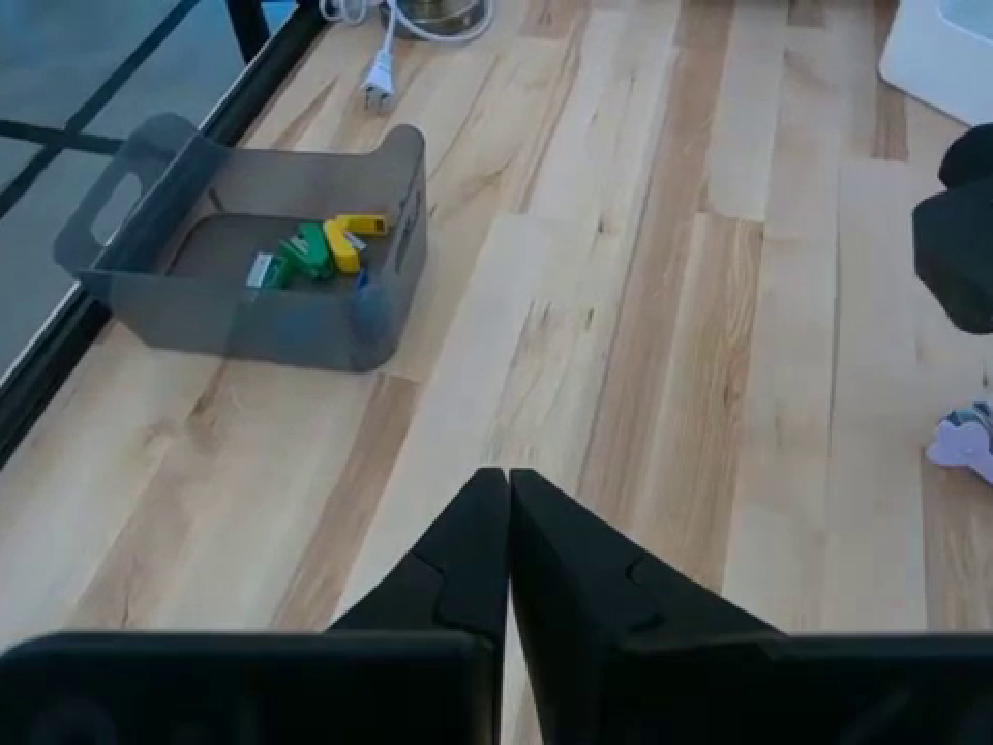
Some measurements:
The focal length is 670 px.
The grey bin @ (228,197) is fixed in place; which horizontal direction should the lilac stapler remover be shifted to reach it? Return JSON.
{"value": "left"}

The grey bin @ (228,197) is fixed. To meet it, should the lilac stapler remover go farther from the camera or closer to the camera? Reply with one of those two words. Return JSON.
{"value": "farther"}

Which way, up or down in the image, would the grey bin @ (228,197) have to slide to end up at the lilac stapler remover? Return JSON.
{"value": "down"}

